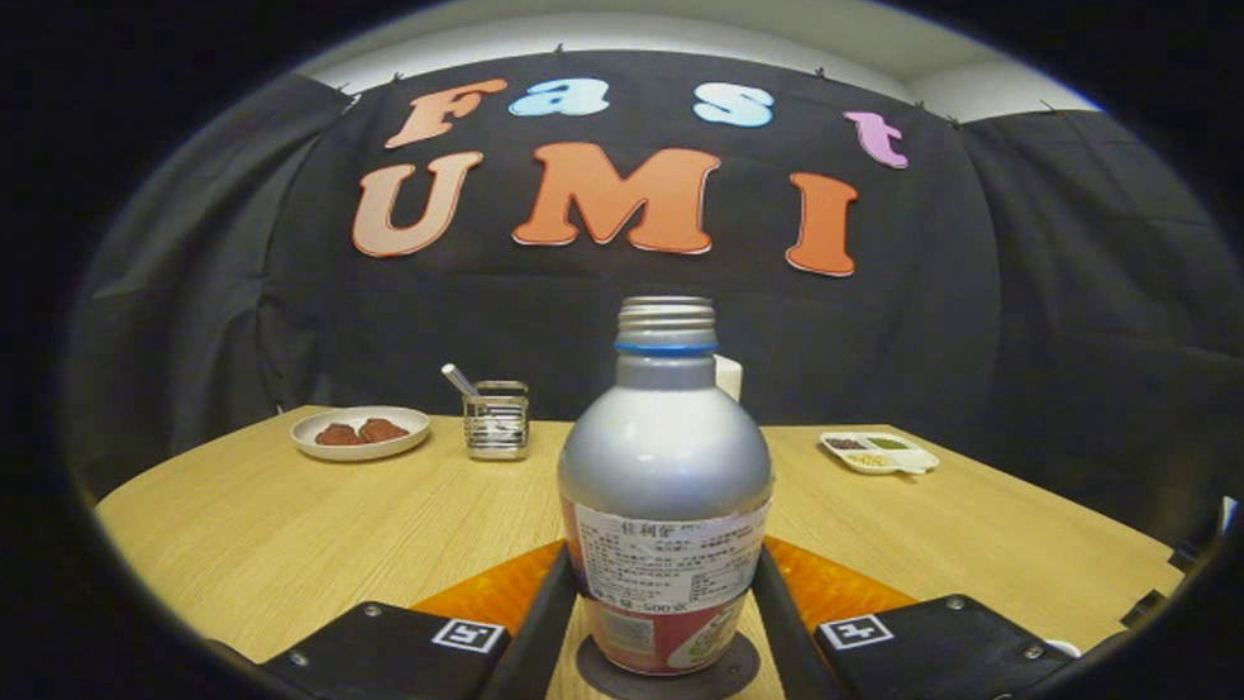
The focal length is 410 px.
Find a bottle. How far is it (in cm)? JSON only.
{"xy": [666, 484], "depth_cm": 9.7}
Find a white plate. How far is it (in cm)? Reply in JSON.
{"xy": [360, 432], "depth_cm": 48.3}
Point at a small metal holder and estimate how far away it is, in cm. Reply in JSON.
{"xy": [495, 419], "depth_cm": 48.1}
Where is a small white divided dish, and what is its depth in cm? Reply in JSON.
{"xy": [878, 451], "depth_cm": 56.1}
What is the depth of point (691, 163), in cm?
69.9
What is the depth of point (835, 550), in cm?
31.5
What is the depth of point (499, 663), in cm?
6.7
